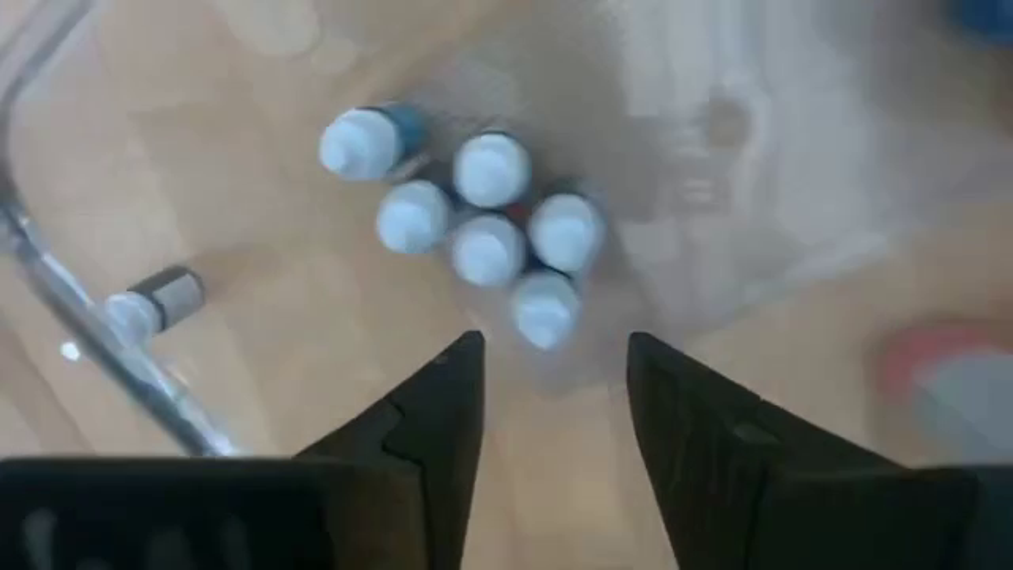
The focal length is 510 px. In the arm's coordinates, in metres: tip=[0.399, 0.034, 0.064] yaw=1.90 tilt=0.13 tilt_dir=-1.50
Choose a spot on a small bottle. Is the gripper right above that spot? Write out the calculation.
Small bottle: at (374, 135)
Spot straight below the gripper: (558, 308)
Offset right in the picture ≈ -0.046 m
Offset up in the picture ≈ 0.047 m
Picture right, in the arm's axes = (cos(yaw), sin(yaw)) = (cos(1.90), sin(1.90)) = (-0.323, 0.946)
Picture up, in the arm's axes = (-sin(yaw), cos(yaw)) = (-0.946, -0.323)
Move = offset right × picture right + offset up × picture up = -0.046 × (-0.323, 0.946) + 0.047 × (-0.946, -0.323) = (-0.030, -0.059) m
Goal = tip + move = (0.399, 0.034) + (-0.030, -0.059) = (0.369, -0.025) m
Length of the move = √((-0.030)² + (-0.059)²) = 0.066 m
Lined up (within 0.02 m)? 0.066 ≥ 0.02, so no
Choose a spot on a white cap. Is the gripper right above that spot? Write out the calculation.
White cap: at (491, 160)
Spot straight below the gripper: (558, 308)
Offset right in the picture ≈ -0.018 m
Offset up in the picture ≈ 0.041 m
Picture right, in the arm's axes = (cos(yaw), sin(yaw)) = (cos(1.90), sin(1.90)) = (-0.323, 0.946)
Picture up, in the arm's axes = (-sin(yaw), cos(yaw)) = (-0.946, -0.323)
Move = offset right × picture right + offset up × picture up = -0.018 × (-0.323, 0.946) + 0.041 × (-0.946, -0.323) = (-0.033, -0.030) m
Goal = tip + move = (0.399, 0.034) + (-0.033, -0.030) = (0.366, 0.004) m
Length of the move = √((-0.033)² + (-0.030)²) = 0.045 m
Lined up (within 0.02 m)? 0.045 ≥ 0.02, so no
